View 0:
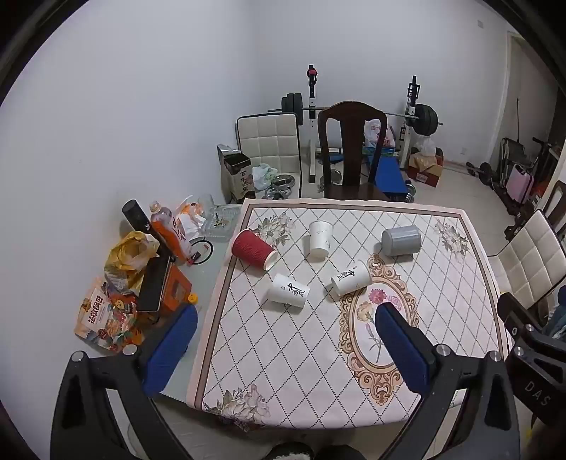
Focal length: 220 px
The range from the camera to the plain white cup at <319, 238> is 59.0cm.
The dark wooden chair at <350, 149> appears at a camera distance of 117.2cm.
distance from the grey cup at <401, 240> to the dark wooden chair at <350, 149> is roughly 83.7cm
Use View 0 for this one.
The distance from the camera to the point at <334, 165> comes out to 214.0cm.
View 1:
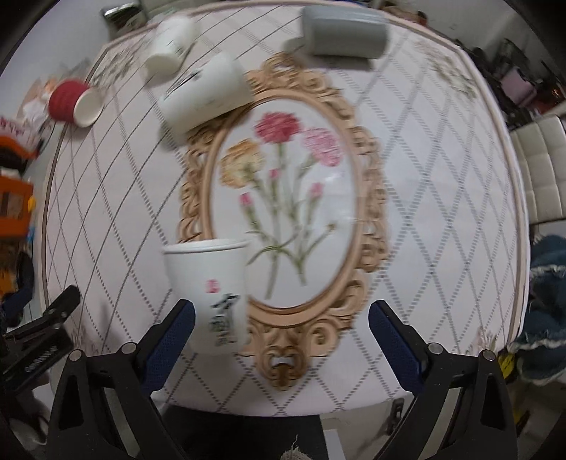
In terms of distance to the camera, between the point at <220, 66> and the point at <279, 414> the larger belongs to the point at <279, 414>.
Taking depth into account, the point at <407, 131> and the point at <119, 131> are 37.9cm apart.
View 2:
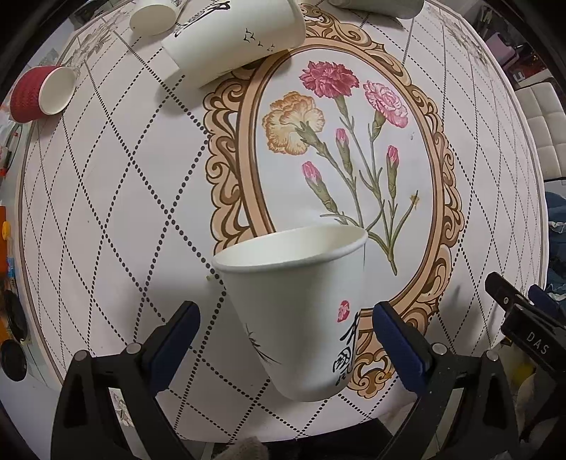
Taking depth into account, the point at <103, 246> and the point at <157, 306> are 6.9cm apart.
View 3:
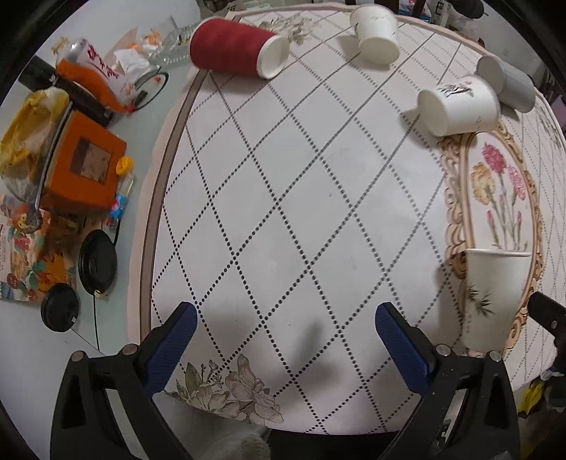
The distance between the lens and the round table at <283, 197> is 19.4cm.
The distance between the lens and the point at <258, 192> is 19.9cm.
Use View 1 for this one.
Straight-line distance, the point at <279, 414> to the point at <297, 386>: 4.8cm.
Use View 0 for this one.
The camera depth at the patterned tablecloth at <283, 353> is 45.1cm.
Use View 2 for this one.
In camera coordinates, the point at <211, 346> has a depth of 14.0cm.
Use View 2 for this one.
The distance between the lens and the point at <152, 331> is 13.7cm.
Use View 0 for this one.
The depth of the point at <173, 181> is 73.4cm.
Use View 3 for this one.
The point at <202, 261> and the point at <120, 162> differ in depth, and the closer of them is the point at <202, 261>.
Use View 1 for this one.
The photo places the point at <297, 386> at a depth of 19.3cm.
